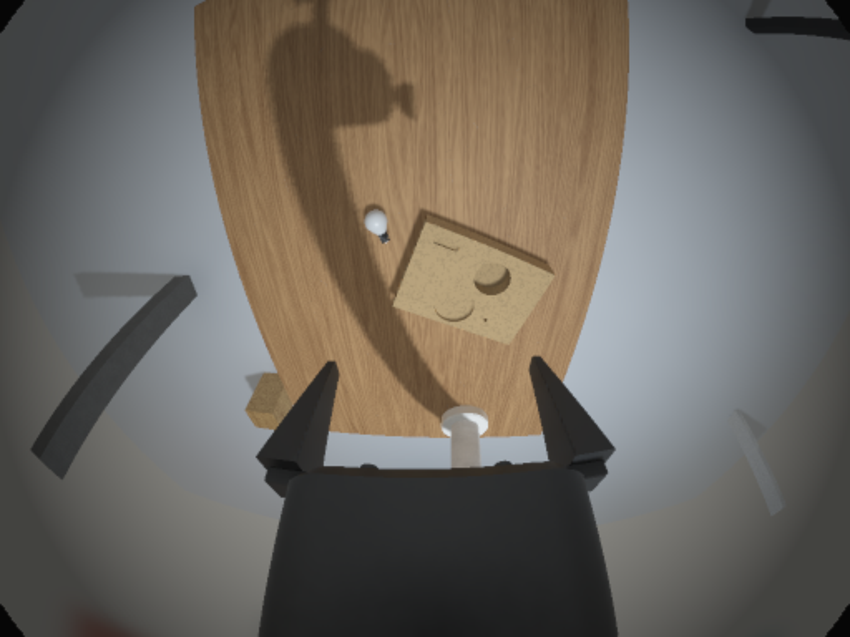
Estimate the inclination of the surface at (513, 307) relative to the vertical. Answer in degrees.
~90 degrees.
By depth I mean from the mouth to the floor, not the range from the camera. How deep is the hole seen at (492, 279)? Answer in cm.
~1.9 cm.
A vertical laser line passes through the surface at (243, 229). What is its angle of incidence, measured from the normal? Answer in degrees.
~0 degrees.
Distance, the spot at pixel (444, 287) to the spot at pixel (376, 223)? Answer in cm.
~11.4 cm.
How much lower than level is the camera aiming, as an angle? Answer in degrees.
~53 degrees.
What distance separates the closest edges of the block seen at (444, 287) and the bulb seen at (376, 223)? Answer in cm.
~3.0 cm.
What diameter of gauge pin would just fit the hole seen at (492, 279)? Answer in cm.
~4.6 cm.
